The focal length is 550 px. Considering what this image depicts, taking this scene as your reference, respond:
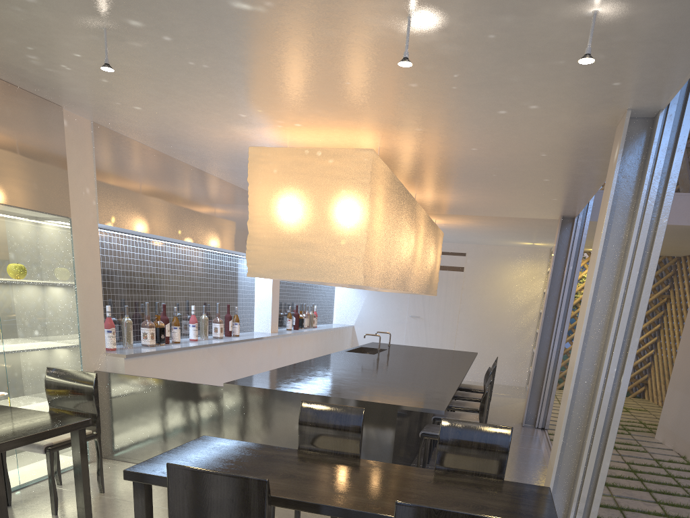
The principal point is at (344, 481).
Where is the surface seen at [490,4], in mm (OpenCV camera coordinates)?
(261, -855, 994)

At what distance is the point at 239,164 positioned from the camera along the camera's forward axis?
2478 millimetres

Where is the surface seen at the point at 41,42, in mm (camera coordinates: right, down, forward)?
(-721, -1044, 1316)

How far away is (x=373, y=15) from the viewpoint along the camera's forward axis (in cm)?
107

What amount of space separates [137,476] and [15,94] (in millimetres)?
1341

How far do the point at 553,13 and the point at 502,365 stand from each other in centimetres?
443

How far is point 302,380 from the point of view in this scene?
2.26 meters

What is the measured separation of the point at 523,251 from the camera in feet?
16.3

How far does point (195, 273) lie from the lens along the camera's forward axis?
3003 mm

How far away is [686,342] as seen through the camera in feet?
10.6

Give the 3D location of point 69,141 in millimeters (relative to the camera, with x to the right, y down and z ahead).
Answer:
(-938, -1158, 1889)

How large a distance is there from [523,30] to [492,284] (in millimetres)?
4264

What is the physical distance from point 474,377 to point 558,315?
2.09 meters

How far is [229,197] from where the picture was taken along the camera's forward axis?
297cm

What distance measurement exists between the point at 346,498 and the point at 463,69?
1.03 meters

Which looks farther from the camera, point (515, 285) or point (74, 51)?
point (515, 285)

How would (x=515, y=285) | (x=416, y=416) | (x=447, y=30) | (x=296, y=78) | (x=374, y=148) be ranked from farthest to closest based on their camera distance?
(x=515, y=285), (x=416, y=416), (x=374, y=148), (x=296, y=78), (x=447, y=30)

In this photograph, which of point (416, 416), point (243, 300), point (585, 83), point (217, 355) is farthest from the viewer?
point (243, 300)

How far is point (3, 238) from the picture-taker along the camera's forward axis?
169 cm

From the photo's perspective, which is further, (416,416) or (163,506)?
(416,416)

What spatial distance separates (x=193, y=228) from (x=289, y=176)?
0.98 meters

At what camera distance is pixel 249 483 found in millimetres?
941
